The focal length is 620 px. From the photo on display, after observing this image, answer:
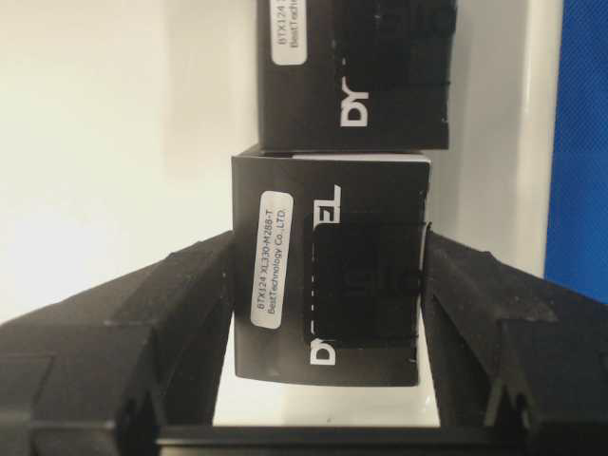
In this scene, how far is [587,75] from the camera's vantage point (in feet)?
0.663

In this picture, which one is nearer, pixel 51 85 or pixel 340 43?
pixel 340 43

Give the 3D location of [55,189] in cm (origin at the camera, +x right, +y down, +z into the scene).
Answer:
(-7.9, -1.5, 19.8)

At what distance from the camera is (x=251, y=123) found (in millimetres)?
196

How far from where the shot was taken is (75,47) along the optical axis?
7.40 inches

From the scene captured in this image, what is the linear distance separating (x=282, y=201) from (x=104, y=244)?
0.275ft

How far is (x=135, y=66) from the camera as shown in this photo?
19.1 centimetres

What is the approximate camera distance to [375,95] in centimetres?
13.3

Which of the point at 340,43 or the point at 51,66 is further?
the point at 51,66

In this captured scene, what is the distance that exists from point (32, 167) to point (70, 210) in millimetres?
18

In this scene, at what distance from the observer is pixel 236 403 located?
0.736ft

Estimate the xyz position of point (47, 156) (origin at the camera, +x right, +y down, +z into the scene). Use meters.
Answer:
(-0.080, -0.026, 0.196)

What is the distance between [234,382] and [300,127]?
106mm

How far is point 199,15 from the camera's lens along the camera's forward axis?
0.188 metres

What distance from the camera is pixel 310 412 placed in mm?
229

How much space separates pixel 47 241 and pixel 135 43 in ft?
0.231

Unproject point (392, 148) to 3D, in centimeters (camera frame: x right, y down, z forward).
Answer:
(2.0, -1.9, 13.5)

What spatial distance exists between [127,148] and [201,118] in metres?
0.025

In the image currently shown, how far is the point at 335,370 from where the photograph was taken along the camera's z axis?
0.502 feet

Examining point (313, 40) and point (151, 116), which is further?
point (151, 116)

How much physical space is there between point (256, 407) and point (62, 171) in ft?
0.349
